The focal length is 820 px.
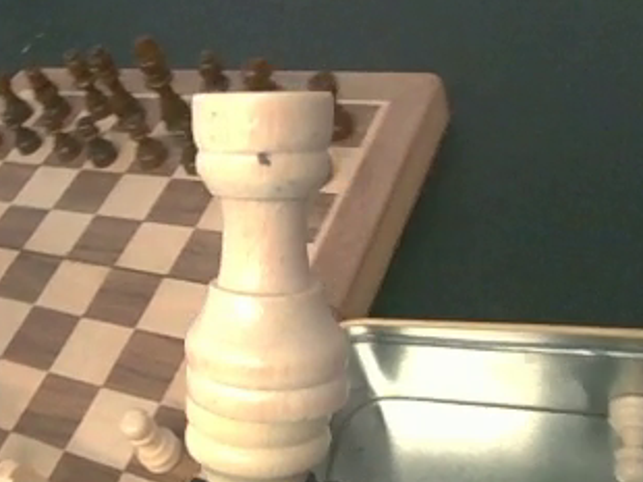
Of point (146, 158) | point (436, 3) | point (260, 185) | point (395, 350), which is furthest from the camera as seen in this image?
point (436, 3)

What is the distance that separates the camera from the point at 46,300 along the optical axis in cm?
36.8

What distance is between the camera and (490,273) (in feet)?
1.13

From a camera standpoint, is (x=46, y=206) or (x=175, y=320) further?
(x=46, y=206)

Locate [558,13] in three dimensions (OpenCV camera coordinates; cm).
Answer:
(12.4, -12.0, 44.7)

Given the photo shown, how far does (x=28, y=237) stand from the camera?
1.316 ft

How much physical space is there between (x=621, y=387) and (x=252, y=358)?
8.72 inches

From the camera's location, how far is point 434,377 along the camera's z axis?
0.29 metres

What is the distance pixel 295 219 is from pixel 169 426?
0.24m

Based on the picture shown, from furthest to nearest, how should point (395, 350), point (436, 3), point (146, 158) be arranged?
point (436, 3) > point (146, 158) > point (395, 350)

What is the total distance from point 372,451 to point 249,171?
0.24 metres

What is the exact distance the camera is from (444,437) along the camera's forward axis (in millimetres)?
298

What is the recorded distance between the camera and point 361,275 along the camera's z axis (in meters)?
0.34

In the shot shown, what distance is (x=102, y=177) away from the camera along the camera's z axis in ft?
1.37

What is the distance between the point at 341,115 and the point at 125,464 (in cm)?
18.7

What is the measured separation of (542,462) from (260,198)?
0.777 feet

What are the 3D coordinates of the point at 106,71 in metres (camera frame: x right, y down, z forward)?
(-0.114, -0.090, 0.423)

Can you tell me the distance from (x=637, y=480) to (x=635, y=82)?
0.21 meters

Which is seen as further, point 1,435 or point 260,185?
point 1,435

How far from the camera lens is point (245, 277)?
0.259ft

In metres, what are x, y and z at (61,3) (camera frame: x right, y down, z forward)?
(-0.209, -0.191, 0.633)

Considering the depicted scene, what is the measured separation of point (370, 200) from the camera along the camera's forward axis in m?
0.36

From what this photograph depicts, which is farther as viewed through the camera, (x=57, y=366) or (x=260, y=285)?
(x=57, y=366)
